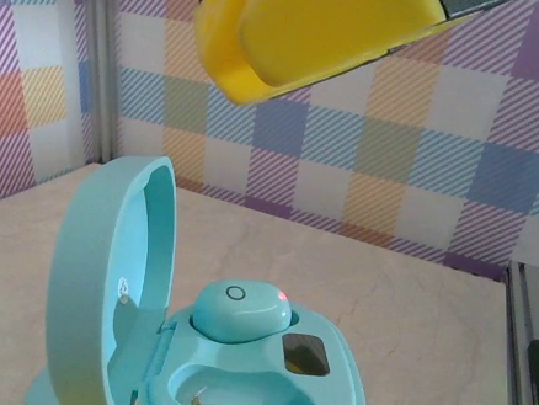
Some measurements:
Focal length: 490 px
> Toward the lid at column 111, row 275: must the seated earbud shift left or right in the frame?
Options: left | right
left
> Is the lid a place that the seated earbud reaches by moving closer to the camera or farther from the camera?
Options: closer | farther
closer
